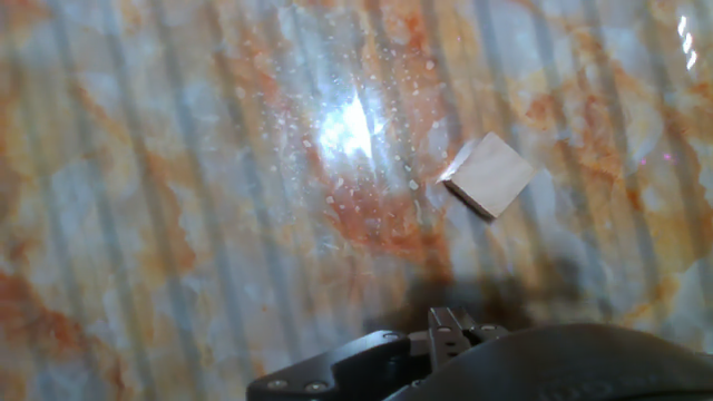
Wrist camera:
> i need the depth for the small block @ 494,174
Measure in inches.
15.3 inches
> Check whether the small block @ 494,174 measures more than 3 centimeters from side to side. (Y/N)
Y
